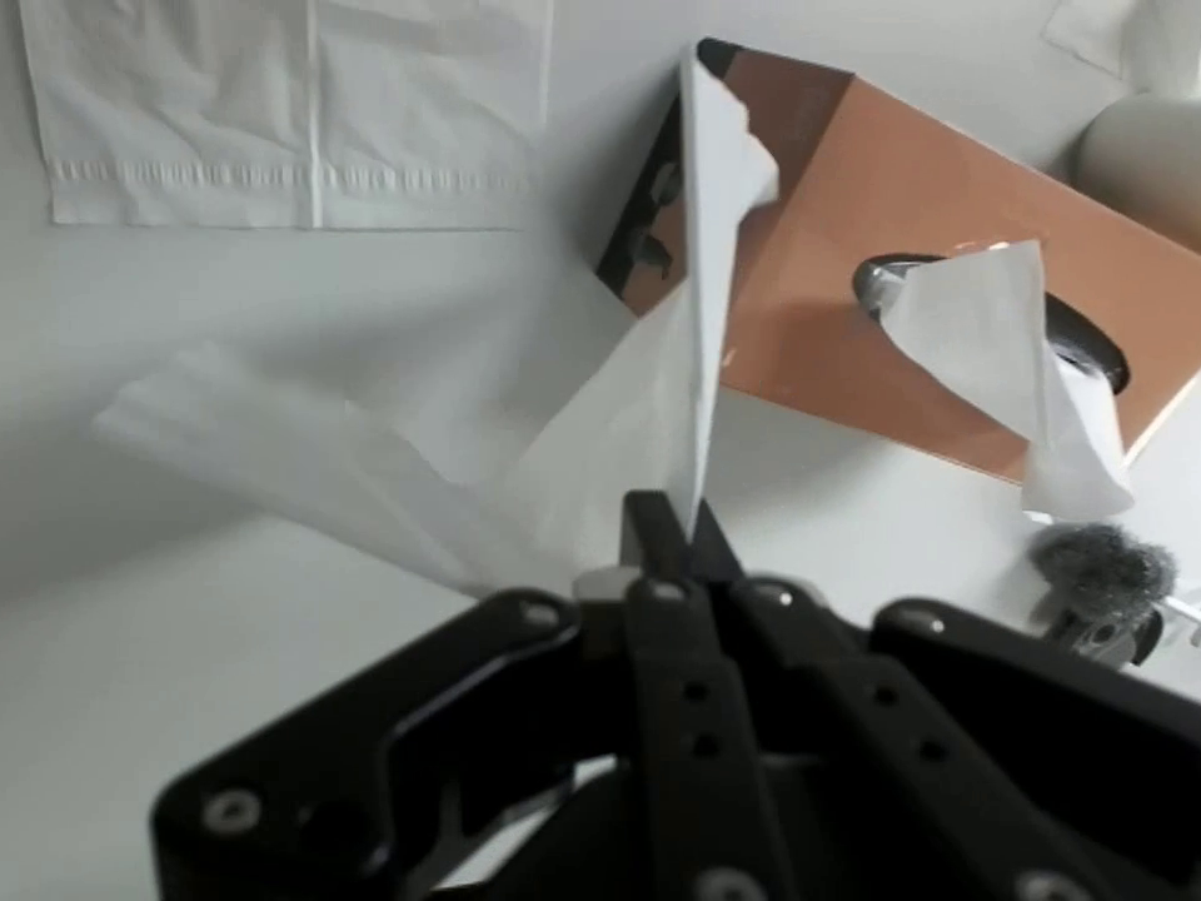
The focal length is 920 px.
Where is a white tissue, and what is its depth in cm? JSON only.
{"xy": [963, 317], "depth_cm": 29.3}
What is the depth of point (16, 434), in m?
0.418
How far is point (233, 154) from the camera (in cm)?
38.1
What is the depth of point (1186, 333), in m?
0.385
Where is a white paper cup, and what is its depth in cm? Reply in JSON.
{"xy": [1185, 160], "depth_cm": 42.3}
